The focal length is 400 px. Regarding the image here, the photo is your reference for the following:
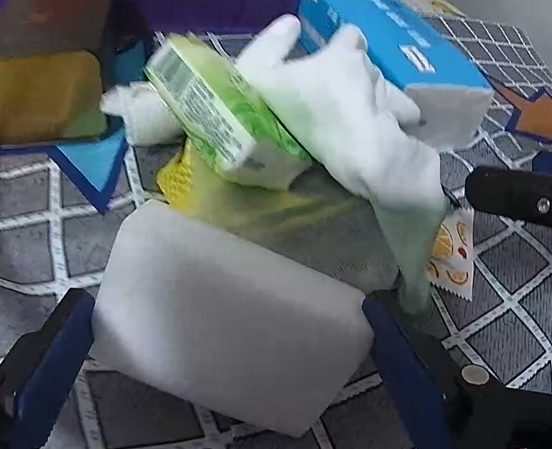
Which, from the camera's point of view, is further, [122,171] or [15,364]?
[122,171]

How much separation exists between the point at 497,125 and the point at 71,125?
32.8 centimetres

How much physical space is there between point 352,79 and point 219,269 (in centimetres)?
9.1

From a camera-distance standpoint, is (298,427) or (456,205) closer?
(298,427)

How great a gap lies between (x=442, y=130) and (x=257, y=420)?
21.4 centimetres

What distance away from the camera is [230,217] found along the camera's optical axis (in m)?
0.159

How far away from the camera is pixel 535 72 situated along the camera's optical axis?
429 mm

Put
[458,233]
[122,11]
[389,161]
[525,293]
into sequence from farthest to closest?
[122,11] > [458,233] > [525,293] > [389,161]

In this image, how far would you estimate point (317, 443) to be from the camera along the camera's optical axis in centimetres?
13.7

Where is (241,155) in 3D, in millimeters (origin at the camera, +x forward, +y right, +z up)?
(142, -12, 25)

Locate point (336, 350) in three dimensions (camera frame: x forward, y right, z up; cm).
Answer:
(10.9, 1.8, -3.6)

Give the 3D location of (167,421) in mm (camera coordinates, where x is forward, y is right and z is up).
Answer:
(128, -38, -74)

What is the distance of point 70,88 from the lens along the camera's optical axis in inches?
6.84

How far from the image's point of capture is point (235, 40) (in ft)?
0.973

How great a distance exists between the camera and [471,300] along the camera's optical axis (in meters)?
0.192

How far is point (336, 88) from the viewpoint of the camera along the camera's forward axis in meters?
0.145

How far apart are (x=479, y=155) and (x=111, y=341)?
27.0cm

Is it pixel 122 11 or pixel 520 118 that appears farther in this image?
pixel 520 118

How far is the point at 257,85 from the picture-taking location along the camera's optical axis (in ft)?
0.564

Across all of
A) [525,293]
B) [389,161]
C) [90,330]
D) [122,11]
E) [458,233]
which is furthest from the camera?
[122,11]

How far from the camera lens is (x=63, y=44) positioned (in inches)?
6.21

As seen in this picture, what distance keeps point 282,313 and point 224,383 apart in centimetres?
3.0
